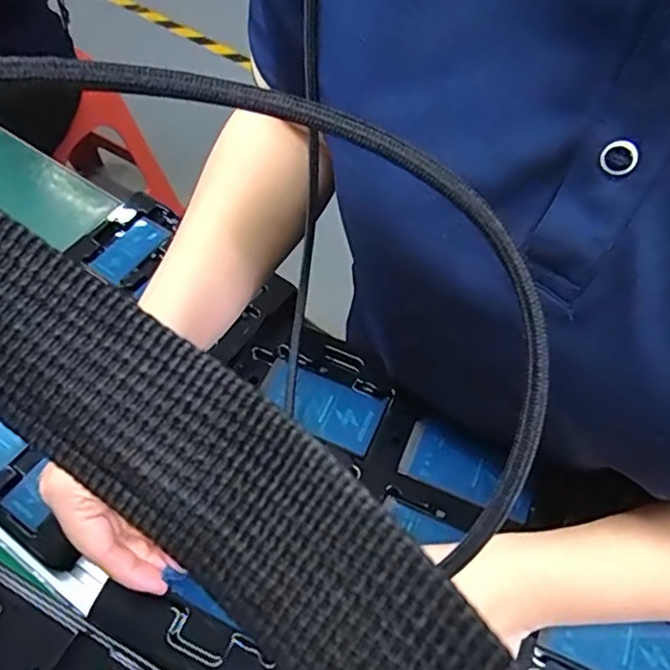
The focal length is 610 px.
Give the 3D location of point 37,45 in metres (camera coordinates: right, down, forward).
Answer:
(-0.502, -0.489, 1.025)

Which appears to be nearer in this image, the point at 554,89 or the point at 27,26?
the point at 554,89

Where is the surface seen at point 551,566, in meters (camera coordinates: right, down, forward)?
(0.115, 0.123, 0.323)

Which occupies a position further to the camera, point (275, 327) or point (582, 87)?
point (275, 327)

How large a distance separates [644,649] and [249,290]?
311 mm

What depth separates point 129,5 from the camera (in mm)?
1907

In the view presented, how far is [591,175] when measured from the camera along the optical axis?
21.3 centimetres

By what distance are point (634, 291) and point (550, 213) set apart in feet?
0.135

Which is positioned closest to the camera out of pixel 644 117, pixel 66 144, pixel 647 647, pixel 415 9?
pixel 644 117

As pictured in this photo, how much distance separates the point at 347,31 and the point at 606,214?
0.135m

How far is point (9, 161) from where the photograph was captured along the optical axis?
101.2cm

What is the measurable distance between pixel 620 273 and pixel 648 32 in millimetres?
79

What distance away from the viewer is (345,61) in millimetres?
268

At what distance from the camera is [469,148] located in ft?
0.793

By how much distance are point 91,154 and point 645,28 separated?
1589mm

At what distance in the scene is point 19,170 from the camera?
103.4cm

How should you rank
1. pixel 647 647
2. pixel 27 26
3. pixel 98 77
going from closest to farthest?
pixel 98 77 → pixel 647 647 → pixel 27 26

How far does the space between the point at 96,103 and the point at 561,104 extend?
111.9cm

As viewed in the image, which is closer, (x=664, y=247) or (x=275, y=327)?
(x=664, y=247)

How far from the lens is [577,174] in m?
0.217

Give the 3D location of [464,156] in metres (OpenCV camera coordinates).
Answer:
(0.052, -0.072, 0.244)

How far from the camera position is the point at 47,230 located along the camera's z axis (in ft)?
3.741

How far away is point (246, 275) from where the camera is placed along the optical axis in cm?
38.7
